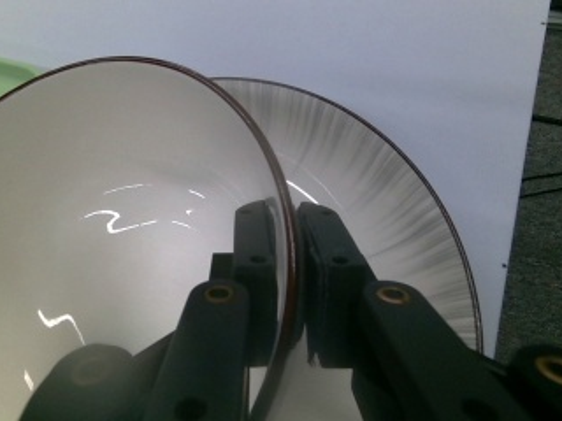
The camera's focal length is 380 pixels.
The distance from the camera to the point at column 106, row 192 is 141 mm.
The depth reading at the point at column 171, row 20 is 218 mm.
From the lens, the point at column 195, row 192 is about 133 mm away.
